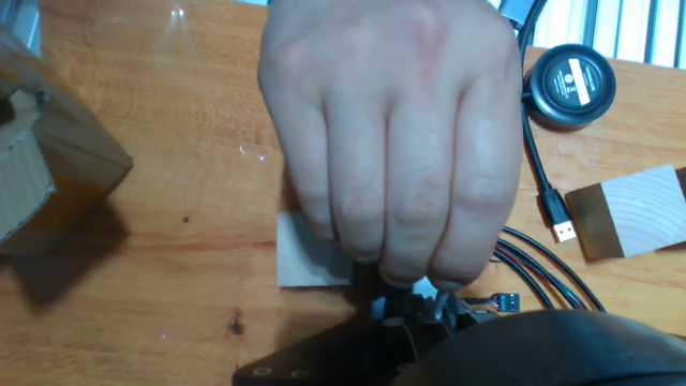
Q1. Suppose the image were accidentally flipped left-to-right. On which side of centre would the cardboard box located at (65, 162) then be, right or left?
A1. right

Q2. To find the black puck in a copy of this photo flipped top-to-bottom, should you look on the right or left?
A2. right

Q3. To push the black puck aside, should the gripper travel along the right or left part of the frame?
A3. right

